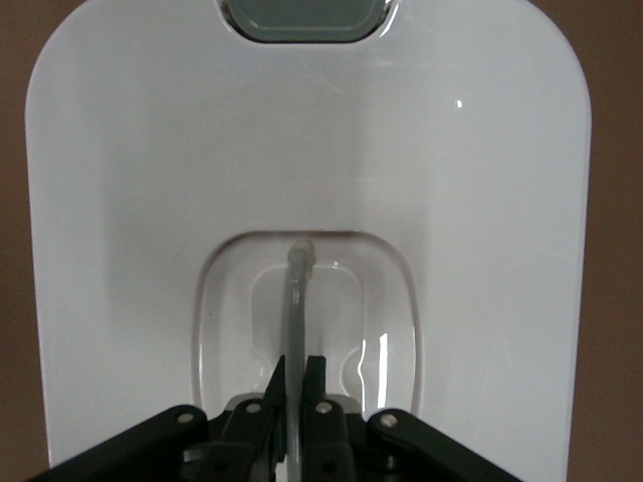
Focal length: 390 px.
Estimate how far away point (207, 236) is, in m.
0.162
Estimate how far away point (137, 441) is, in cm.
10.1
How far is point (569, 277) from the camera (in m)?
0.161
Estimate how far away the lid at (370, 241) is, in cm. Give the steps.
Physical size ≈ 23.6 cm
Opposite edges: (32, 241), (584, 241)
Size in the image = 584 - 32 = 552 px
Distance from the camera = focal length × physical size / size in the image = 390 × 23.6 / 552 = 16.7 cm
